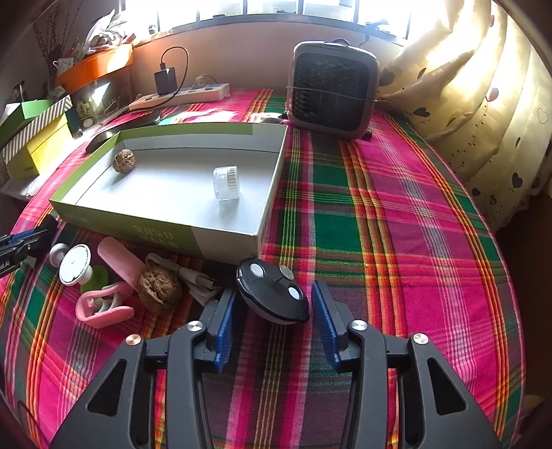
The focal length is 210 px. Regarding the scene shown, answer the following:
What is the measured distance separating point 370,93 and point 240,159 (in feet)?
0.585

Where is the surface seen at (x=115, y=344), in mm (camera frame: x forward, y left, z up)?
(95, 104, -74)

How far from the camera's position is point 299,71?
0.689 ft

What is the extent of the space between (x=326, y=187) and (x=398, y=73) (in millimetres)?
413

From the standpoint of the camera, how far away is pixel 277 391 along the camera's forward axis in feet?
0.296

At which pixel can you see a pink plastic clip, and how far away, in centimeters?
(104, 307), 9.8 centimeters

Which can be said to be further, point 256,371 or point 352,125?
point 352,125

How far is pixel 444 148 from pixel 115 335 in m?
0.690

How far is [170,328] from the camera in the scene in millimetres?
109

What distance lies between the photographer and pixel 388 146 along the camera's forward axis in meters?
0.271

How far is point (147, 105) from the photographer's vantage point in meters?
0.372

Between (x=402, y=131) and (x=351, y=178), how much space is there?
0.853ft

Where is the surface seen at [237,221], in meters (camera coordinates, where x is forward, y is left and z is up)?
(0.161, 0.028, 0.008)

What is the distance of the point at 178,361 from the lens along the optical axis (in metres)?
0.053

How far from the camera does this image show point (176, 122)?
29.7cm

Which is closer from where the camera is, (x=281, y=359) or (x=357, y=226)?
(x=281, y=359)

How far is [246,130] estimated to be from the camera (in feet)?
0.679

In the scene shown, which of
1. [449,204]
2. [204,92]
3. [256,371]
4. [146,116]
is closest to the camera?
[256,371]

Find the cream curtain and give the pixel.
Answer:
(483, 114)
